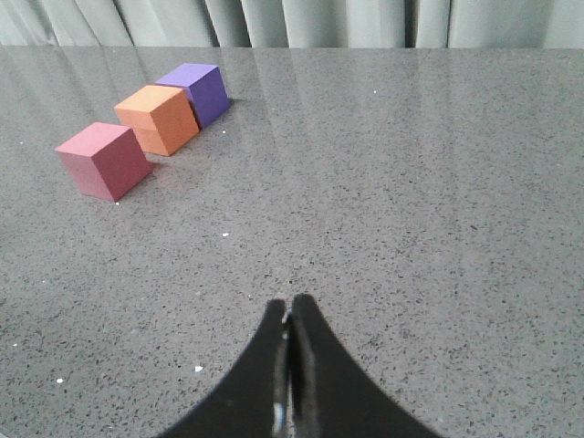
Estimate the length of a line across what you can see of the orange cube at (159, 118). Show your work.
Real size ≈ 8.7 cm
Edges: (140, 89), (179, 147)
Size in pixels = √((179 − 140)² + (147 − 89)²) = 70 px
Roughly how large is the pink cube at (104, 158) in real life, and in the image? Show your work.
Real size ≈ 8.5 cm
Edges: (85, 127), (125, 192)
Size in pixels = √((125 − 85)² + (192 − 127)²) = 76 px
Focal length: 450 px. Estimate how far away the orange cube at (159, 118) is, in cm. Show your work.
Distance from the camera = focal length × real size / size in pixels = 450 × 8.7 / 70 = 55.9 cm
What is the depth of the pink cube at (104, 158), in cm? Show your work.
Distance from the camera = focal length × real size / size in pixels = 450 × 8.5 / 76 = 50.3 cm
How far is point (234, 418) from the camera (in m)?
0.066
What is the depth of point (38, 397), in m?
0.316
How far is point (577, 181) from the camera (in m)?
0.383
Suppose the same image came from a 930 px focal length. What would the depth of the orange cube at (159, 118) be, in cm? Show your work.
Distance from the camera = focal length × real size / size in pixels = 930 × 8.7 / 70 = 115.6 cm
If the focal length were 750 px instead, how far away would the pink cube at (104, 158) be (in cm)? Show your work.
Distance from the camera = focal length × real size / size in pixels = 750 × 8.5 / 76 = 83.9 cm
